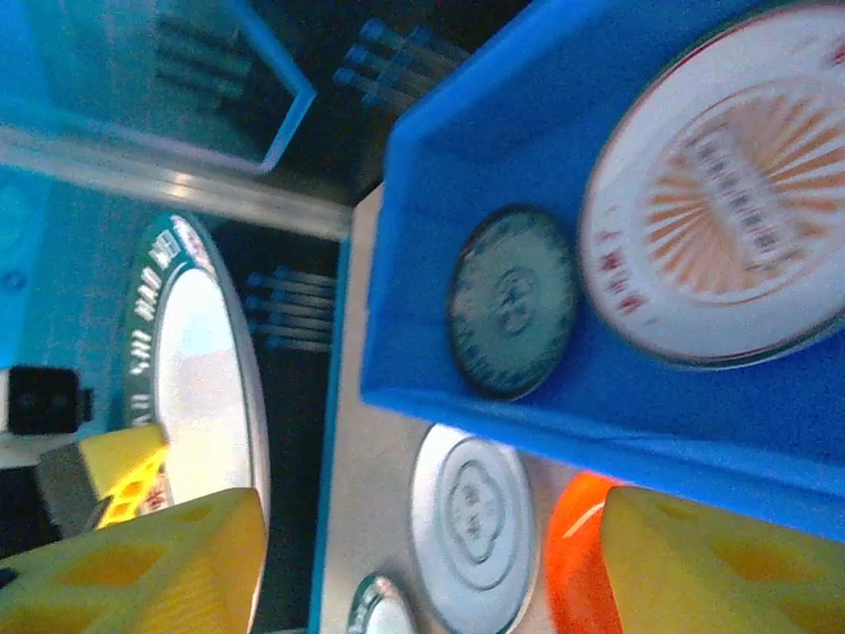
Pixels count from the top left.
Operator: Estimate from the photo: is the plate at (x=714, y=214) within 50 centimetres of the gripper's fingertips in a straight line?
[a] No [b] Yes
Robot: [b] Yes
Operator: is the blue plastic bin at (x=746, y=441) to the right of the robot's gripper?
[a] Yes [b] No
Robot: [a] Yes
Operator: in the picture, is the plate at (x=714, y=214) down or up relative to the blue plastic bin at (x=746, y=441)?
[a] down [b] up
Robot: [b] up
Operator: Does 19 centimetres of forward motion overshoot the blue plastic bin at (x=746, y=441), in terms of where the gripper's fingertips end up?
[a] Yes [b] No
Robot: [a] Yes
